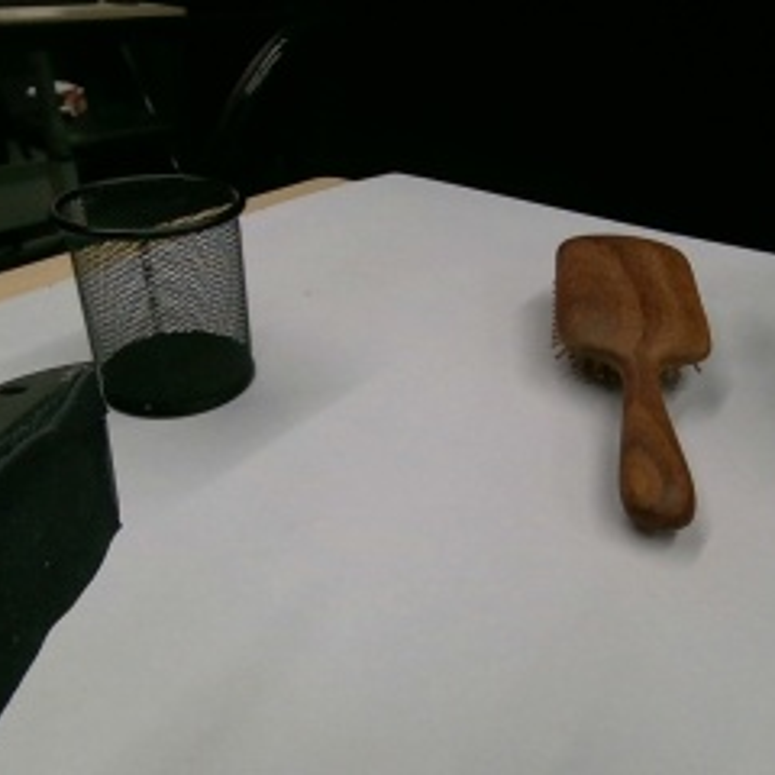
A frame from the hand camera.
**Suppose the lens faces south horizontally: is the cup more to the west or east of the image centre?
a. west b. east**
b

**If this photo were printed and then turned round through a half circle, which side would the cup be on, left or right?
a. left b. right**
b

